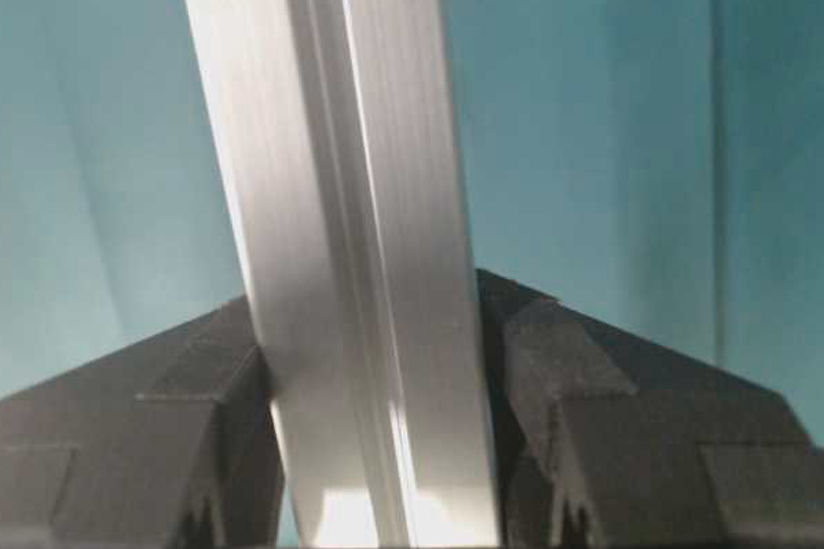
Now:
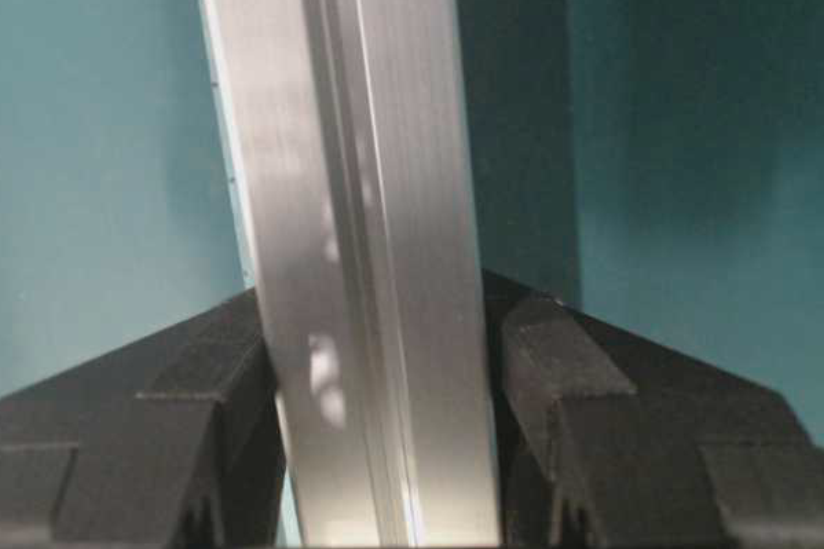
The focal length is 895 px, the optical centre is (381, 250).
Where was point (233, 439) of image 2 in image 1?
on the gripper
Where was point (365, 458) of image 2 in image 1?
moved
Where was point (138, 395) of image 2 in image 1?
on the gripper
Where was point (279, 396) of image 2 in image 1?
moved
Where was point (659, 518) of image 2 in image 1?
on the gripper
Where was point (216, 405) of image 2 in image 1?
on the gripper
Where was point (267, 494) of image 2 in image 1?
on the gripper
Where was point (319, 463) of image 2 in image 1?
moved
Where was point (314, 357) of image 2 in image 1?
moved
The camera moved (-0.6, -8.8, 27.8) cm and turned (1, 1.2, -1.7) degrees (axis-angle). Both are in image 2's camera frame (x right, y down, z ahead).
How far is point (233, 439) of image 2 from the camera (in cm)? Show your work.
Same point in image 1: it moves with the camera, so can't triangulate
Estimated depth ≈ 10.4 cm
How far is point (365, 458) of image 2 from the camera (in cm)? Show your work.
Same point in image 1: it moved, so can't triangulate
Estimated depth ≈ 12.6 cm
